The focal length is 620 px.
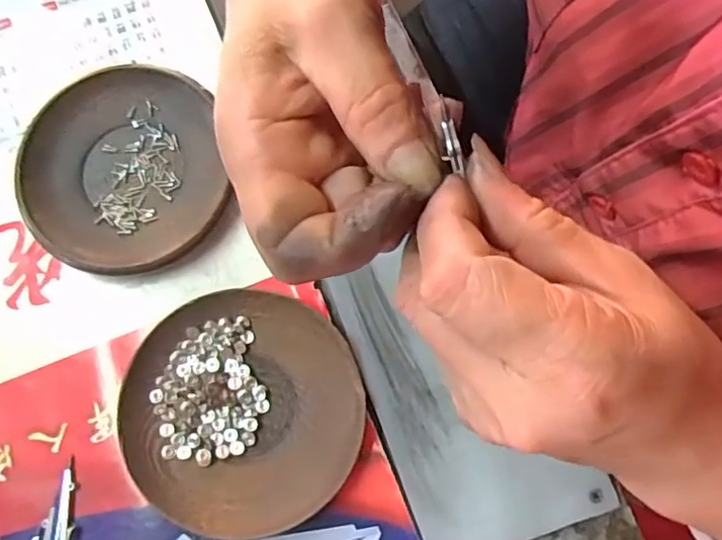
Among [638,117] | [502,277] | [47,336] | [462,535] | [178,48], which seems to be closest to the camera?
[502,277]

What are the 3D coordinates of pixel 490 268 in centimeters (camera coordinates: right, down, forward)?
(3.1, 0.0, 15.1)

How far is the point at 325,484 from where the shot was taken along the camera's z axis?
29.2 cm

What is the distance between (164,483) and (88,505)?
0.135 feet

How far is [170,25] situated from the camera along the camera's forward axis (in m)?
0.363

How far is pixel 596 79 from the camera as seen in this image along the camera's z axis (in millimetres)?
225

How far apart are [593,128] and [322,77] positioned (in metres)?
0.116

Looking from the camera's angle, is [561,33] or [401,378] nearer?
[561,33]

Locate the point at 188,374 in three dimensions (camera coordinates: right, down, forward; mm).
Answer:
(-85, 52, 308)

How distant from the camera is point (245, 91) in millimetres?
179

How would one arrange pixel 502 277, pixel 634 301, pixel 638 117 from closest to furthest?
pixel 502 277 < pixel 634 301 < pixel 638 117

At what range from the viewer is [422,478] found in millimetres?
302

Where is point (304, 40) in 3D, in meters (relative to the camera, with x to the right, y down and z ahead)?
(-0.016, -0.065, 0.177)

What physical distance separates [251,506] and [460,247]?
7.79 inches

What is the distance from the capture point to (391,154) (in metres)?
0.177

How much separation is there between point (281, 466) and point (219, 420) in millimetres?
38

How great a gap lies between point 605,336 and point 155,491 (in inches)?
9.22

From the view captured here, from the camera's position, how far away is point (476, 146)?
18.2 cm

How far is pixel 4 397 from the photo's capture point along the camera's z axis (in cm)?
31.9

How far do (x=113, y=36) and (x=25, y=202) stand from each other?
113 millimetres

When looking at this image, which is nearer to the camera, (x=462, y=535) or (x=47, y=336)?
(x=462, y=535)

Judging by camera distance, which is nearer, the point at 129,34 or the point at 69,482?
the point at 69,482

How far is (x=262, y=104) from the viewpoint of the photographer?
17.8cm
